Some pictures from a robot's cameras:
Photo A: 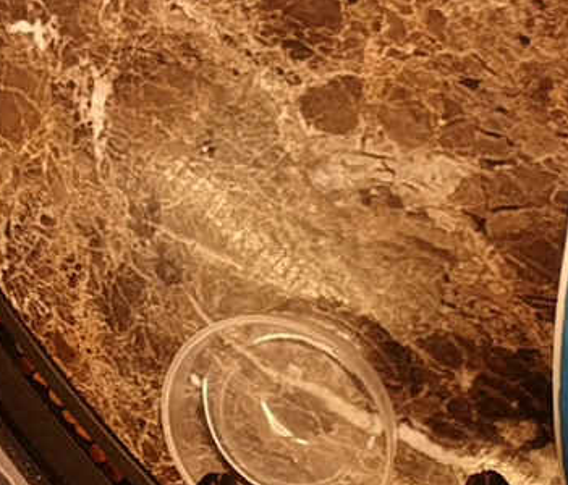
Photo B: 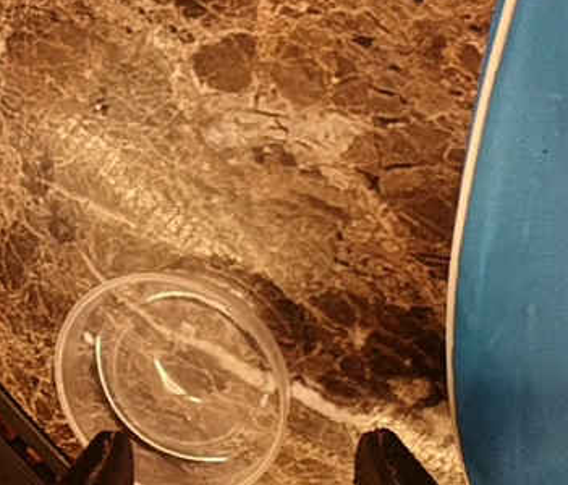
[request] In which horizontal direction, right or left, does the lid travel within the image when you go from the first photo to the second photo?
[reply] Left
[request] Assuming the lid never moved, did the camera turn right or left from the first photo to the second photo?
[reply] Right
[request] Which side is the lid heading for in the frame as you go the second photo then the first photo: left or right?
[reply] Right
